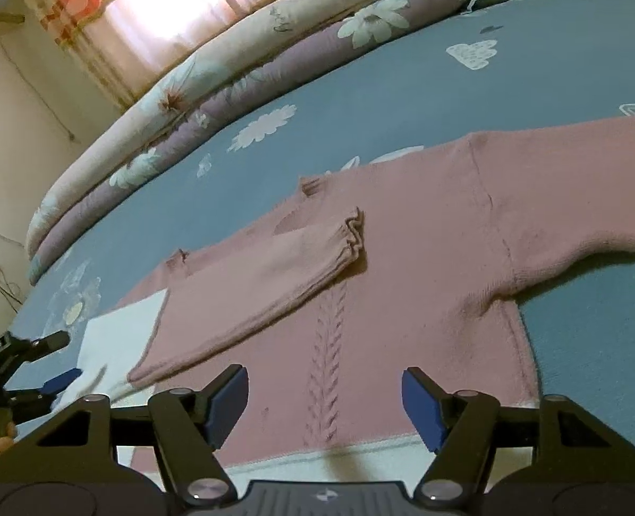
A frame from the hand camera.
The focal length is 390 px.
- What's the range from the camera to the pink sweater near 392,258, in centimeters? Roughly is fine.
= 25
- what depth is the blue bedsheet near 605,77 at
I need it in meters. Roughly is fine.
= 0.27
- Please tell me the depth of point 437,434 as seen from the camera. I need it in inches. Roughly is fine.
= 3
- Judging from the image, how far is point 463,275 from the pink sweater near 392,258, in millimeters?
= 57
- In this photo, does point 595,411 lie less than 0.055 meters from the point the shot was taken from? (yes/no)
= No
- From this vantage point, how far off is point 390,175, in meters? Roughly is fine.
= 0.32
